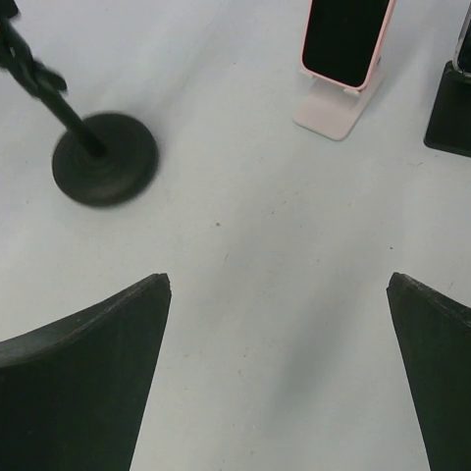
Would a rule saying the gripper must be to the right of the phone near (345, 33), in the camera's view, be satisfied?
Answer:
No
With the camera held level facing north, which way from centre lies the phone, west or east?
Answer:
East
